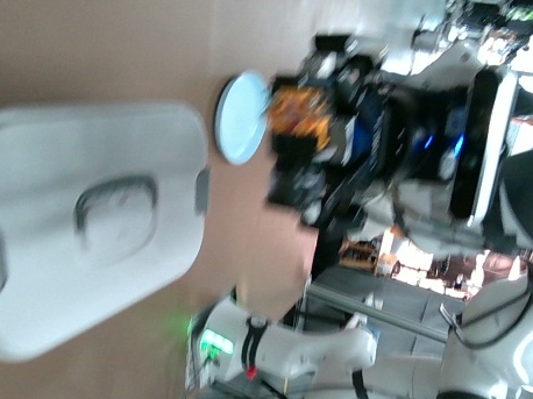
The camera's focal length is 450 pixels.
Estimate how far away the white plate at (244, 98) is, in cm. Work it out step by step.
Real span ≈ 19.6 cm
Edges: (236, 164), (245, 71)
Apparent span = sqrt((245 - 236)^2 + (164 - 71)^2) = 93 px
Distance from the camera = focal length * real span / apparent span = 450 * 19.6 / 93 = 94.8 cm
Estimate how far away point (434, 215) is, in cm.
33.6
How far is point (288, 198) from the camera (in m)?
0.298
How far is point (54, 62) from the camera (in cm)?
55.4
